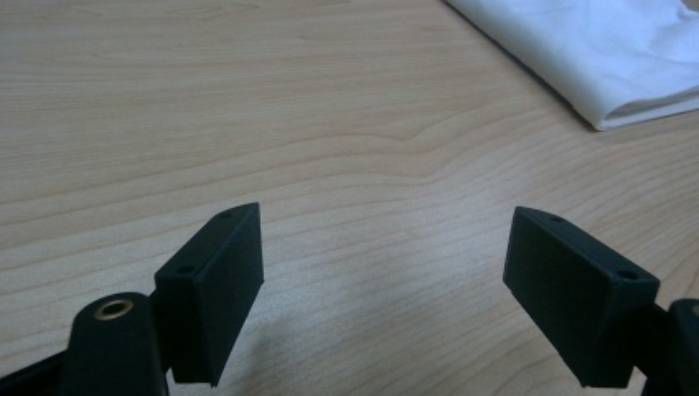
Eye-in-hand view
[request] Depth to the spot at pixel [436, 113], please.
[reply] 19.5 cm
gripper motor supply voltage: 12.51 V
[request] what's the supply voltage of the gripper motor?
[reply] 12.51 V
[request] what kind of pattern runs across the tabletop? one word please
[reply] woodgrain
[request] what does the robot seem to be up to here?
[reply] maybe getting ready to handle a cloth
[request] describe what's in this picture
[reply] two black gripper fingers are spread apart over a pale wooden tabletop. a folded white cloth lies in the top right corner, and there's nothing between the fingers.
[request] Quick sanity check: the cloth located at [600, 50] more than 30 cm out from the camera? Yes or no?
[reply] No
